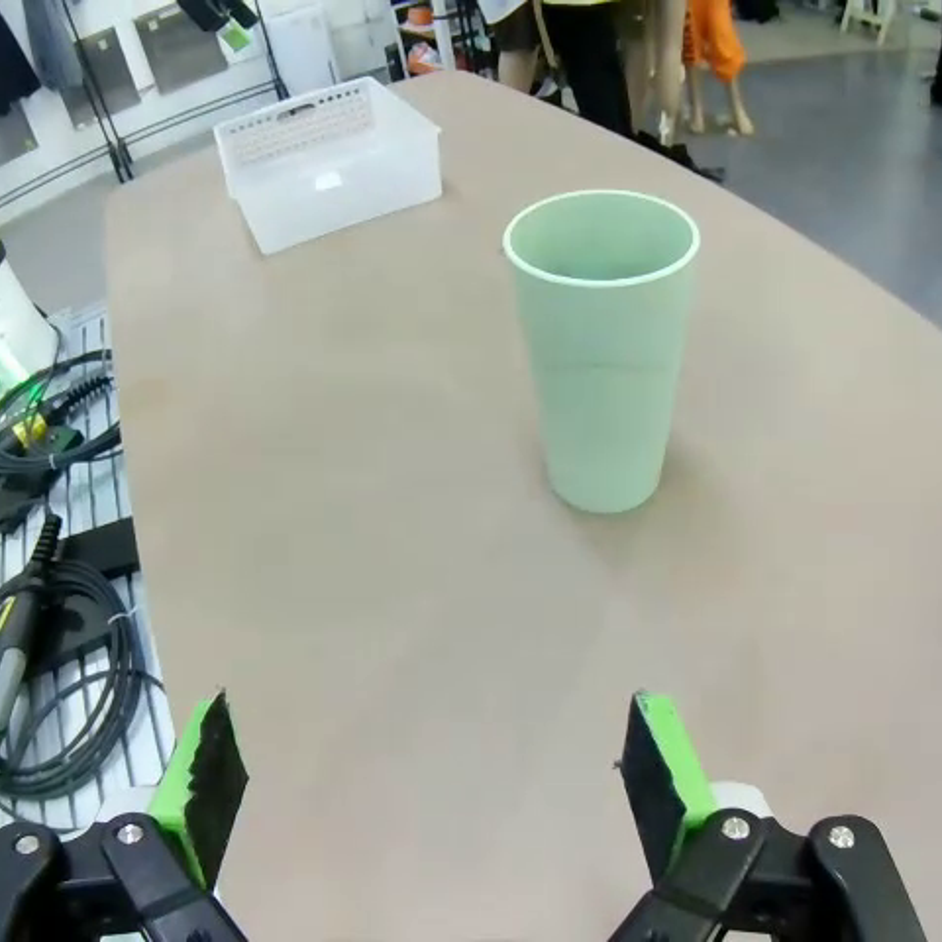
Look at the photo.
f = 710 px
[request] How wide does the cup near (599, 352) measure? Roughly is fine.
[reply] 74 millimetres
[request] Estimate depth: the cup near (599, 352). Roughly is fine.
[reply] 295 millimetres
